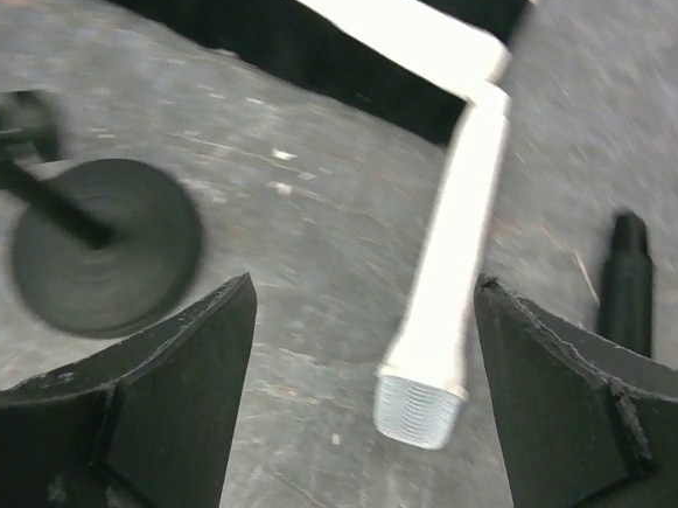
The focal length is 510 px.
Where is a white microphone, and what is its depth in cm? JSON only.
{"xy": [421, 394], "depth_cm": 26.0}
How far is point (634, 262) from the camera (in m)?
0.31
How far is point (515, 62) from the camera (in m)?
0.38
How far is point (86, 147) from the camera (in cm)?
33.1
